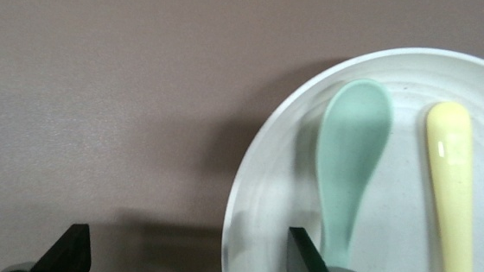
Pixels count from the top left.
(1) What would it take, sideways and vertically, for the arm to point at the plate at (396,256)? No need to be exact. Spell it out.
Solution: Right eleven centimetres and down two centimetres.
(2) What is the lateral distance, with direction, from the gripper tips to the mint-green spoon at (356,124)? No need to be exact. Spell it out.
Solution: Right nine centimetres.
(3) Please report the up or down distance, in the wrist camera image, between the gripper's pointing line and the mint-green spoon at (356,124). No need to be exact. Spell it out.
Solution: Up six centimetres.
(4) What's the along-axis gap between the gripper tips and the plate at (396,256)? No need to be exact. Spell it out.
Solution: Two centimetres.
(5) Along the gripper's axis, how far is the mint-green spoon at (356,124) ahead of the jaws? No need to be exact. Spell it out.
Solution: Two centimetres.
